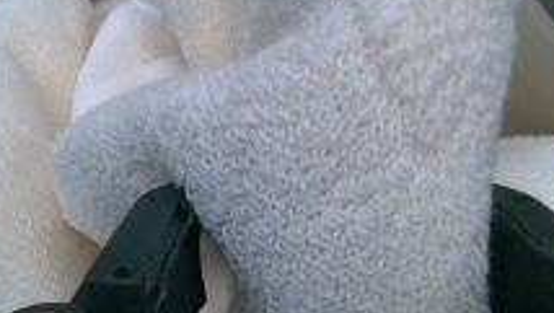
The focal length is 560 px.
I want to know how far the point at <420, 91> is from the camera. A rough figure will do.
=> Roughly 7 cm from the viewpoint.
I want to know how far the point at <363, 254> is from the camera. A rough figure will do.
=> Roughly 7 cm from the viewpoint.
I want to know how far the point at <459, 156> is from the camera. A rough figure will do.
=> Roughly 8 cm from the viewpoint.
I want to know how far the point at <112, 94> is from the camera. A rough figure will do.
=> Roughly 21 cm from the viewpoint.
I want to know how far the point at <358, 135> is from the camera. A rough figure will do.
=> Roughly 7 cm from the viewpoint.
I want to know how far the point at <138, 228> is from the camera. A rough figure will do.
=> Roughly 8 cm from the viewpoint.
